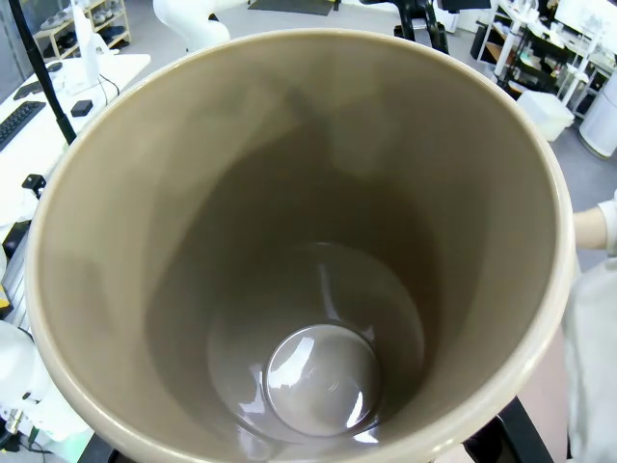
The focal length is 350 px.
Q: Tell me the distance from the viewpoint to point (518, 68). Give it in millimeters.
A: 2356 mm.
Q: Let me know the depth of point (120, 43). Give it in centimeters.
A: 276.8 cm.
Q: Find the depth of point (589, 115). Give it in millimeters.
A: 2198 mm.
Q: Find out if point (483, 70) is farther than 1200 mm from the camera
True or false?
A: True.
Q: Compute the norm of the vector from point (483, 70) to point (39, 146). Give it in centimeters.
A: 337.5 cm.
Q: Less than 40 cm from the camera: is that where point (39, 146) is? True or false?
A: False.
